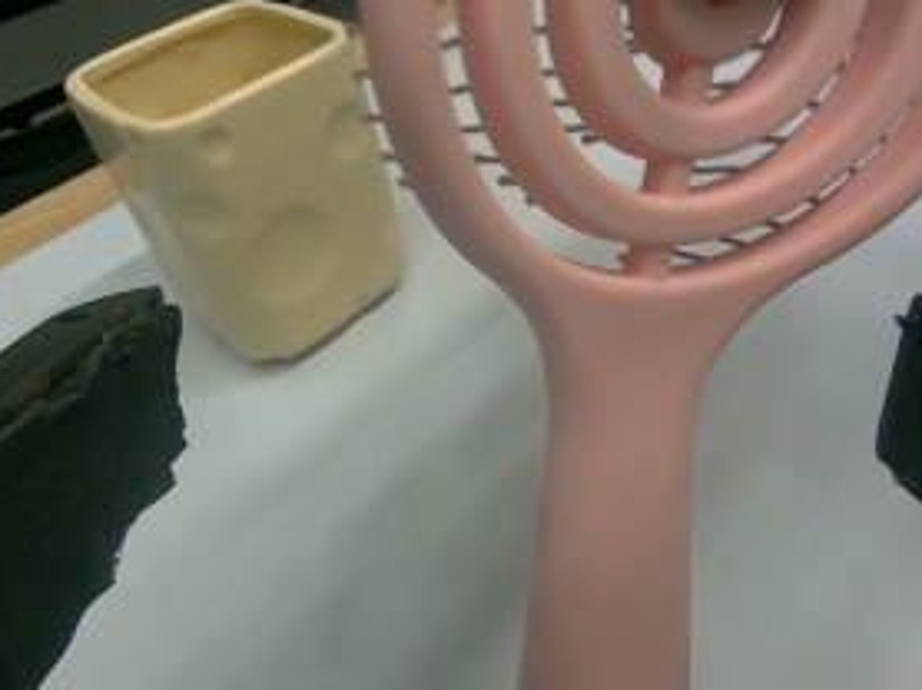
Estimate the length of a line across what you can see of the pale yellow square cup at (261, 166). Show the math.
True span ≈ 13.3 cm
Edge pixels: (188, 18), (342, 327)
Apparent span = √((342 - 188)² + (327 - 18)²) = 345 px
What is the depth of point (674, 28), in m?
0.094
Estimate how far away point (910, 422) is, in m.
0.085
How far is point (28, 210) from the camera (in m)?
0.443
